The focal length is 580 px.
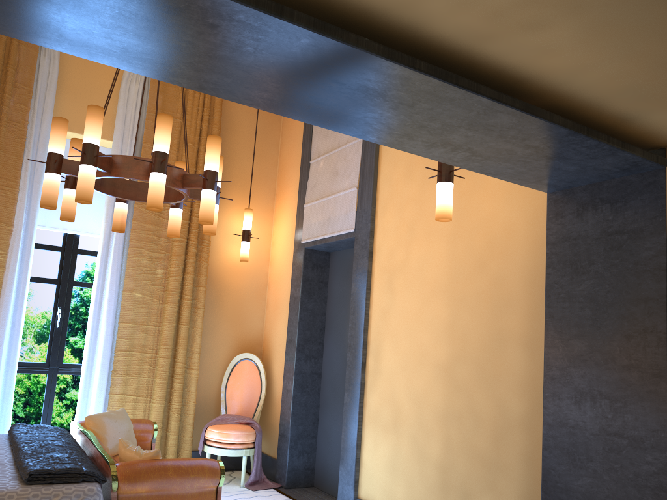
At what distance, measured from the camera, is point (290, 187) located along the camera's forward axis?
232 inches

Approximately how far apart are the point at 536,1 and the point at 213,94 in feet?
3.44

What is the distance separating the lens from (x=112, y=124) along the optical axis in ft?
17.6

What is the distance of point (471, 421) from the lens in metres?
3.38

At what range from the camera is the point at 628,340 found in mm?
2396

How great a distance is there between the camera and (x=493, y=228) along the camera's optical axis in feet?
11.3

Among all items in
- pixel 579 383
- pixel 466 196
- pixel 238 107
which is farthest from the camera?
pixel 238 107

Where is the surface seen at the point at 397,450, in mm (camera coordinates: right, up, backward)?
(431, -1281, -3918)

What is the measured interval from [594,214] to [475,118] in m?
0.96

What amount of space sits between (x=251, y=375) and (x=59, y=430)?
1.99m

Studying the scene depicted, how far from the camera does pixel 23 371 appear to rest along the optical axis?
5.04 metres

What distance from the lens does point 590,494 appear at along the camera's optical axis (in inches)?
96.5

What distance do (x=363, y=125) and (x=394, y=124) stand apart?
0.37 ft

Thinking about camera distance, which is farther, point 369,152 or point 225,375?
point 225,375

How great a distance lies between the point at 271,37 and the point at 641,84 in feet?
3.95

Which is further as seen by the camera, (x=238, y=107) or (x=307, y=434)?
(x=238, y=107)

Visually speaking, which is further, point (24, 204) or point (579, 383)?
point (24, 204)

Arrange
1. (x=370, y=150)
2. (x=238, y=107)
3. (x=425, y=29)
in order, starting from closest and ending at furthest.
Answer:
(x=425, y=29), (x=370, y=150), (x=238, y=107)

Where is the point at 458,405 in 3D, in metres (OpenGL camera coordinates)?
(0.75, -0.86, -3.48)

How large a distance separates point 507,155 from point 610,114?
40cm

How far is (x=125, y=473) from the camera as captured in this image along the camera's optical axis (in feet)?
9.73

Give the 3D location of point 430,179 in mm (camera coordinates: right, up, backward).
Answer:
(673, 572, -3989)

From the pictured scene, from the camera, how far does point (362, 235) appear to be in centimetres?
456
